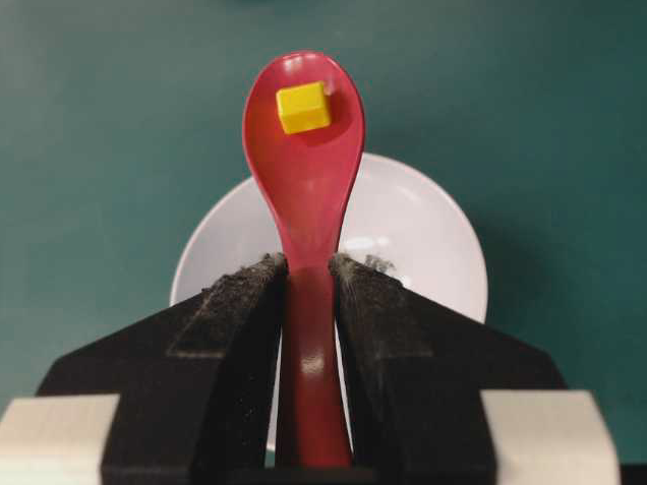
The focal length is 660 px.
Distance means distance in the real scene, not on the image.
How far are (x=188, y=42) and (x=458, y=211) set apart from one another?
275 mm

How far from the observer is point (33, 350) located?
39.8 centimetres

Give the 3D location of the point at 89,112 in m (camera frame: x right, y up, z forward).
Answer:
(-0.169, 0.094, 0.478)

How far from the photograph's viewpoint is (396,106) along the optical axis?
1.394 ft

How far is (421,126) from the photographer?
0.414 metres

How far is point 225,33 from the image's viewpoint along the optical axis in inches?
19.08

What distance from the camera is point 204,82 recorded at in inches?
18.40

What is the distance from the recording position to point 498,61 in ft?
1.394

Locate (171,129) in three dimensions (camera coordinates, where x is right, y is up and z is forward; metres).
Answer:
(-0.104, 0.078, 0.455)

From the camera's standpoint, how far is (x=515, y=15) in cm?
43.9

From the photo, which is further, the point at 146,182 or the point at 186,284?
the point at 146,182

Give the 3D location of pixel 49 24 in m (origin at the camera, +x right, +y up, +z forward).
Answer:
(-0.219, 0.174, 0.529)

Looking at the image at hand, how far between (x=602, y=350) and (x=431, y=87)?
0.634 ft

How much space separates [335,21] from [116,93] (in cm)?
16.6

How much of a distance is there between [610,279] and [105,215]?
30.8cm

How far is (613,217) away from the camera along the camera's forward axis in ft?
1.191

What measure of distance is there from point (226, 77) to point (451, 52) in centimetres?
15.5

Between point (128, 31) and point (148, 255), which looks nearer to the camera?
point (148, 255)

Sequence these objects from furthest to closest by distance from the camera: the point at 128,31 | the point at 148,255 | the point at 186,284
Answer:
the point at 128,31, the point at 148,255, the point at 186,284

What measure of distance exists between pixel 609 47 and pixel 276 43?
8.66 inches

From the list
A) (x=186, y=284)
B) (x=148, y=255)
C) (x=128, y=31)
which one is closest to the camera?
(x=186, y=284)

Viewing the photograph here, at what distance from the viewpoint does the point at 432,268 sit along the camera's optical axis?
0.343m
